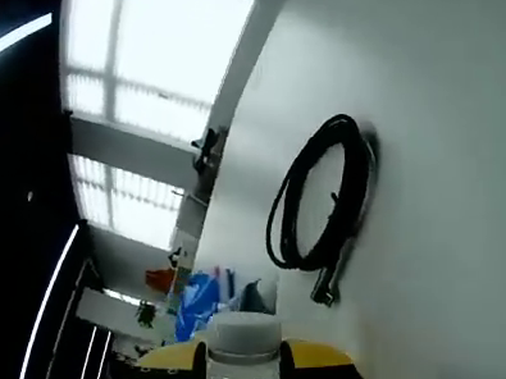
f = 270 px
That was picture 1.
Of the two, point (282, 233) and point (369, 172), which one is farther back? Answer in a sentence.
Checking point (282, 233) against point (369, 172), the farther from the camera turns out to be point (282, 233).
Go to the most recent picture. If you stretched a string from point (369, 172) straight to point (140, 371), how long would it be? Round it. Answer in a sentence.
The Euclidean distance from point (369, 172) to point (140, 371) measures 7 inches.
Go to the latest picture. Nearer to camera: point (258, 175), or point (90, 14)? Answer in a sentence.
Comparing point (258, 175) with point (90, 14), the nearer to the camera is point (258, 175).
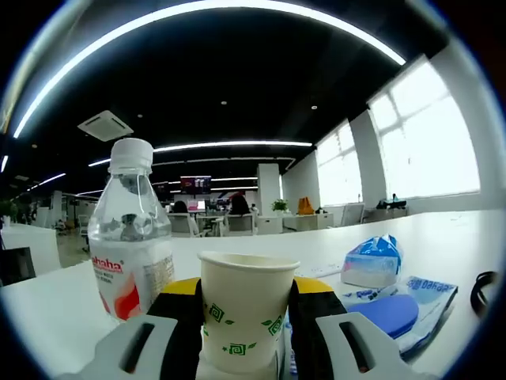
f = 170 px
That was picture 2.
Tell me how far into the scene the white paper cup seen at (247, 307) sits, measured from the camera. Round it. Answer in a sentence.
The range from the camera to the white paper cup seen at (247, 307) is 3 inches.
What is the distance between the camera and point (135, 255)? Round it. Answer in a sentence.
From where the picture was taken, point (135, 255) is about 3 inches away.
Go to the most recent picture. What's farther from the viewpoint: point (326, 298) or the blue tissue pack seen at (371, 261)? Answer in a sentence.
Of point (326, 298) and the blue tissue pack seen at (371, 261), the one sitting further away is the blue tissue pack seen at (371, 261).
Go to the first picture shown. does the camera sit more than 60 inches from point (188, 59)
yes
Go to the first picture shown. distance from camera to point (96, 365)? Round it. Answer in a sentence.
The distance between the lens and point (96, 365) is 162 inches.
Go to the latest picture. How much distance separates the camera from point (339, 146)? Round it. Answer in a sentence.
From the look of it, point (339, 146) is 136 inches from the camera.
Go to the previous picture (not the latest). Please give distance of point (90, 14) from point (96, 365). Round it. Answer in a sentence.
Point (96, 365) lies at a distance from point (90, 14) of about 239 inches.
